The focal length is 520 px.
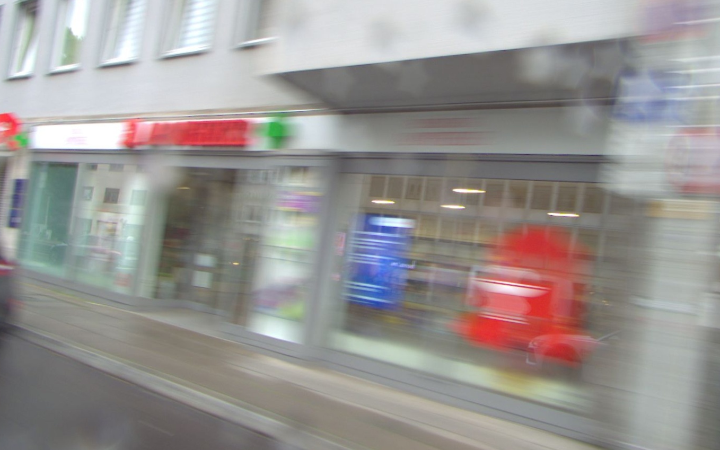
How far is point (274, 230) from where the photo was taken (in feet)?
25.5

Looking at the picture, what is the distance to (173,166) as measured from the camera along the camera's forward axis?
31.4 ft

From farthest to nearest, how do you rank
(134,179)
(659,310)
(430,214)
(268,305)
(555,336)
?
(430,214)
(134,179)
(268,305)
(555,336)
(659,310)

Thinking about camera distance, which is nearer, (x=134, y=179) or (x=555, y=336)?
(x=555, y=336)

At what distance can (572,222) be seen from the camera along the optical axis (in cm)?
1093

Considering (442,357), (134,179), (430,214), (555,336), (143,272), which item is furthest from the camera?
(430,214)

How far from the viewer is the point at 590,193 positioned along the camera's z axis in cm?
789

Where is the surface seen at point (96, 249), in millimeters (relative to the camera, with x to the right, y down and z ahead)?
(-5315, 514, 11128)

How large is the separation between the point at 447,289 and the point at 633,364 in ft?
7.01

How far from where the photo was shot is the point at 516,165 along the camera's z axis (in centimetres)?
581

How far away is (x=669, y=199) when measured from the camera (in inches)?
174

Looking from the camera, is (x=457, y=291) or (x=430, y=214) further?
(x=430, y=214)

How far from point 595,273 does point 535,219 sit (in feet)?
5.73

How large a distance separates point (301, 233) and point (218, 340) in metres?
2.18

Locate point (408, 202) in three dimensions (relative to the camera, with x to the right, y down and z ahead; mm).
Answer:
(1112, -488, 11849)

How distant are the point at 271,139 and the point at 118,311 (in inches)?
175

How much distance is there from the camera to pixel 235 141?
8.56 metres

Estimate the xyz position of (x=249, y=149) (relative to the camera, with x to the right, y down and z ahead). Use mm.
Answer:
(-1682, -1111, 8390)

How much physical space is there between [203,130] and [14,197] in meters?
6.72

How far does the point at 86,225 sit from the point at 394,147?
26.6 feet

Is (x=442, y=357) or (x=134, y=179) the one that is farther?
(x=134, y=179)

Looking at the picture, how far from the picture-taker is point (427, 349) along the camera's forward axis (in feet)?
21.0

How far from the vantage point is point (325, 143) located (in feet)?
24.7
